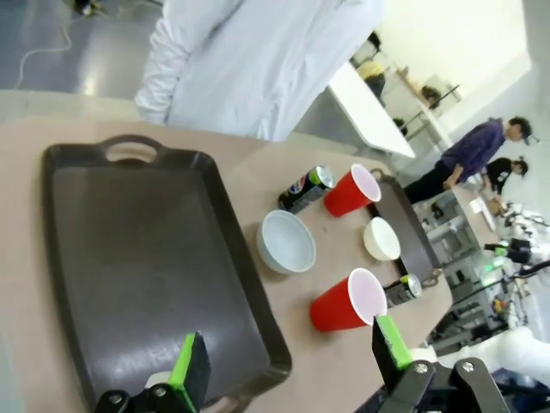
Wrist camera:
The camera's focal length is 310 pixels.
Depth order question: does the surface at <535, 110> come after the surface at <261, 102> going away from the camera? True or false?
true

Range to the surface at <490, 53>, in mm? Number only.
3036

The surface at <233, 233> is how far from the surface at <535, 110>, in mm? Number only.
4255

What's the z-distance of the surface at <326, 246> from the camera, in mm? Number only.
649

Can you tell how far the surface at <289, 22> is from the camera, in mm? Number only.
506

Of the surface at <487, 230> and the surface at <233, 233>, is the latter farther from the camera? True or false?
false

